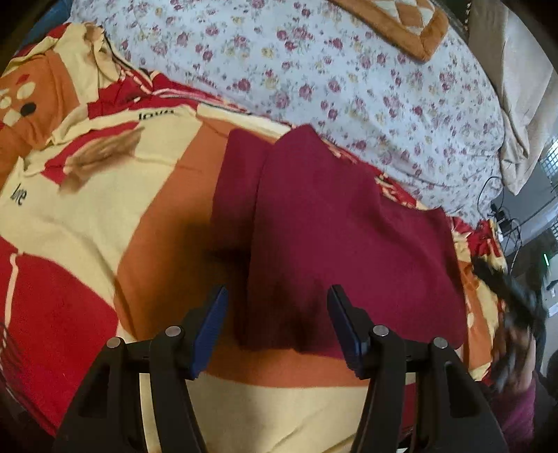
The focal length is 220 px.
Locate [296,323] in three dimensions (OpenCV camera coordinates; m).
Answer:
(0.012, 0.063, 0.141)

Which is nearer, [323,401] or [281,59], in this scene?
[323,401]

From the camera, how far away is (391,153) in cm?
41.0

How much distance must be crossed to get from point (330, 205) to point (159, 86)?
1.188 ft

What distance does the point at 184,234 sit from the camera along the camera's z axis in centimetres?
16.1

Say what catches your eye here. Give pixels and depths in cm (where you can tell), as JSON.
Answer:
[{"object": "patterned blanket", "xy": [87, 216]}, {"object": "maroon garment", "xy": [335, 237], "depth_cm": 19.1}]

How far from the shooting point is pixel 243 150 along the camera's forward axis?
0.20m

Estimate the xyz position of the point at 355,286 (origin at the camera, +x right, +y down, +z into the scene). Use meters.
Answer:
(0.066, 0.046, 0.174)

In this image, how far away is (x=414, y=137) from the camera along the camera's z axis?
40.4 centimetres

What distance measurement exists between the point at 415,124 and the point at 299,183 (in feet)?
1.40

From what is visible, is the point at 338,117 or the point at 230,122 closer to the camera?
the point at 230,122

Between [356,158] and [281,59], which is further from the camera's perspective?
[356,158]

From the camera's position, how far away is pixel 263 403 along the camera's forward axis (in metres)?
0.12

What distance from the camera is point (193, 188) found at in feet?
0.62

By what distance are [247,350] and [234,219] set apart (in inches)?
4.01

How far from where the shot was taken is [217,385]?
0.12 metres

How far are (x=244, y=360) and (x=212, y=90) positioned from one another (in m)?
0.41

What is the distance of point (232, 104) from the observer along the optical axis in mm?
333
